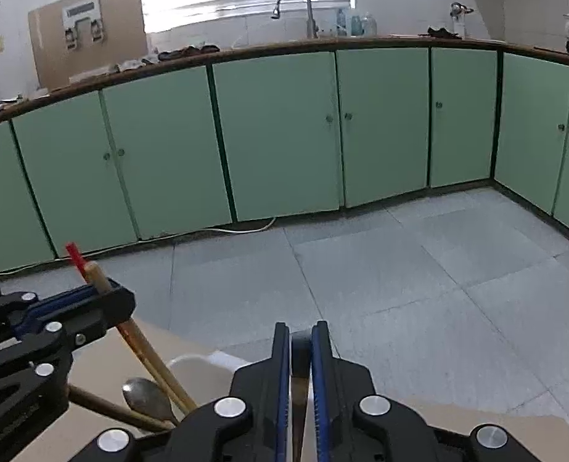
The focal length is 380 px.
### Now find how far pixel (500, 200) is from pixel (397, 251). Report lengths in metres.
Straight line: 0.76 m.

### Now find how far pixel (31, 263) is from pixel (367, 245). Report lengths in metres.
Straight line: 1.57 m.

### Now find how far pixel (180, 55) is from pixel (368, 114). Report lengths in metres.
Straight line: 0.82 m.

